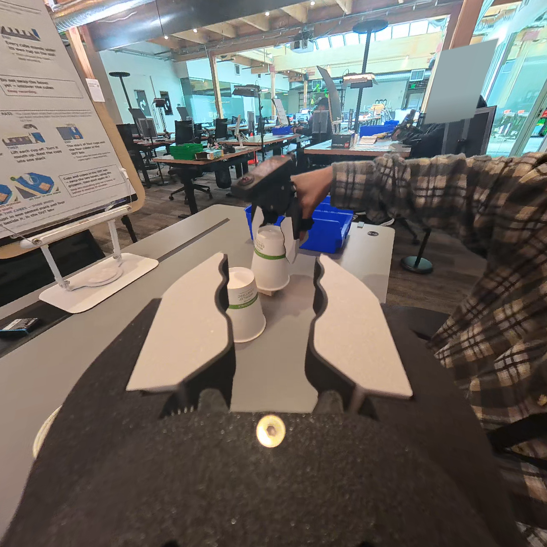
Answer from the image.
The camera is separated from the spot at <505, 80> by 378.0cm.
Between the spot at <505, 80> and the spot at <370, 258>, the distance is 569.9cm.
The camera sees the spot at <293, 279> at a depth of 55.7cm.
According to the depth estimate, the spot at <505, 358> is 28.5cm from the camera.
